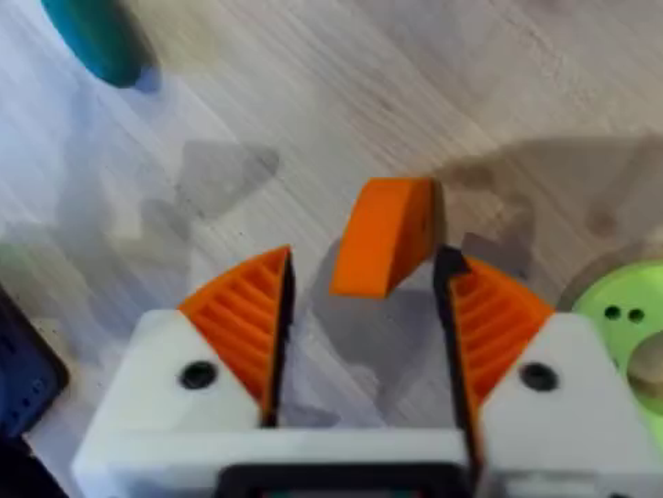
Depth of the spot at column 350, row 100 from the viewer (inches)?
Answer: 9.8
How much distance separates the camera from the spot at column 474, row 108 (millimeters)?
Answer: 228
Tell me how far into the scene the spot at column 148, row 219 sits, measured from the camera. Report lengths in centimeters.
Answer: 30.1
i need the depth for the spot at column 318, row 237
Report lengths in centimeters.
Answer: 26.4
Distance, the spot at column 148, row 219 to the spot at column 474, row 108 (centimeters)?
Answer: 19.3
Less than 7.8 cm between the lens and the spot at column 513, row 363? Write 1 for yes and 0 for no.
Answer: 0
